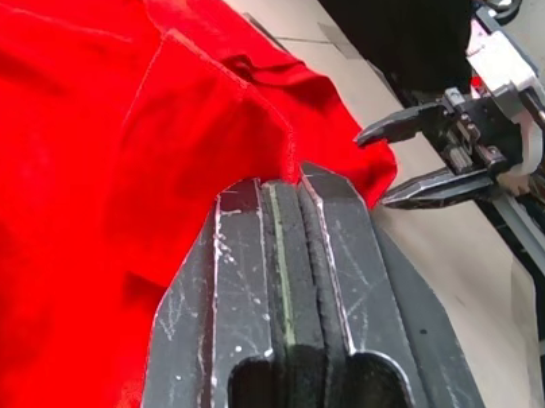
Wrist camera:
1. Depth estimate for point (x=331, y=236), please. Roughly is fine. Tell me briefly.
Its depth is about 0.07 m.
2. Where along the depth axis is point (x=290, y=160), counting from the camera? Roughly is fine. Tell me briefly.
Estimated at 0.10 m.
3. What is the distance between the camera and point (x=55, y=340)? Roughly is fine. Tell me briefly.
Depth: 0.15 m.
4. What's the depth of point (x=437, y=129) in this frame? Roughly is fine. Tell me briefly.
Somewhere near 0.40 m.
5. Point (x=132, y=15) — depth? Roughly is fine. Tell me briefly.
0.30 m from the camera.
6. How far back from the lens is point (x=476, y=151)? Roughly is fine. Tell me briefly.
It's about 0.38 m away.
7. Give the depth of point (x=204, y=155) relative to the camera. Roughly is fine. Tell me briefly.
Point (x=204, y=155) sits about 0.10 m away.
